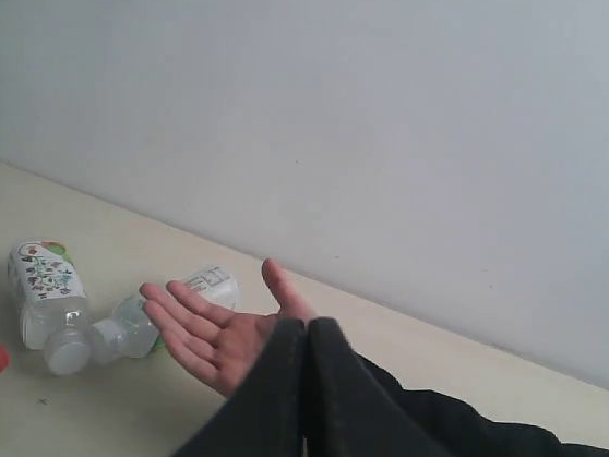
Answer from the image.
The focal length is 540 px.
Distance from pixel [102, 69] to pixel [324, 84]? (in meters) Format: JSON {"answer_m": 0.352}
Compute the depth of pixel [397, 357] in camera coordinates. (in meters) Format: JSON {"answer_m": 0.687}
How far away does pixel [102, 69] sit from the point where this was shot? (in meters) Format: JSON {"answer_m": 0.814}
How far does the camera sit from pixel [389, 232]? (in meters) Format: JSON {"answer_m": 0.763}
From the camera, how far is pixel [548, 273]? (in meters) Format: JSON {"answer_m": 0.714}
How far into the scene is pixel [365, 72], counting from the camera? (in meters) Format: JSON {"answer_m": 0.693}
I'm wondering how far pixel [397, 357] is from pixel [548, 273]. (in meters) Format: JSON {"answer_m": 0.229}
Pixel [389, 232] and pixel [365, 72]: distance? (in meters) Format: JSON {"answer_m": 0.224}
